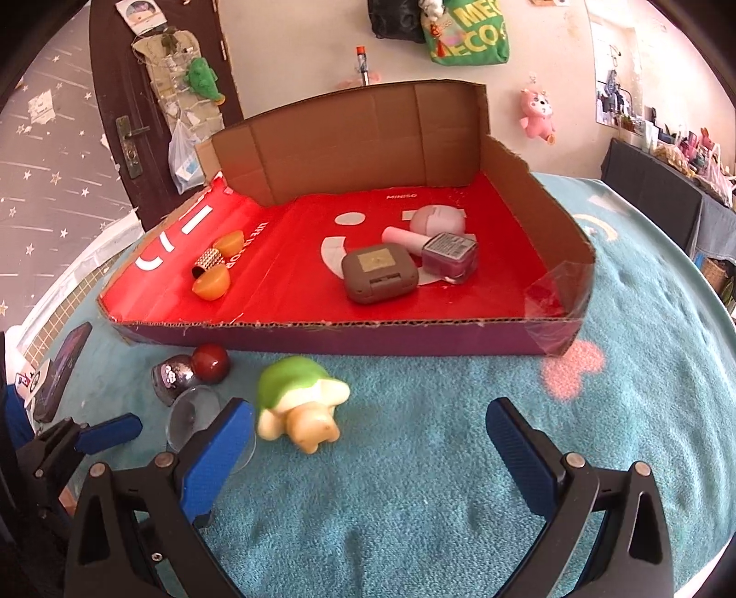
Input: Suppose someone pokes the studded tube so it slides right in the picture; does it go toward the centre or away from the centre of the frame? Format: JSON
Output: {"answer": "toward the centre"}
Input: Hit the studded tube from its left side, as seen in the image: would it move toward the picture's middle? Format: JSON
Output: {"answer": "yes"}
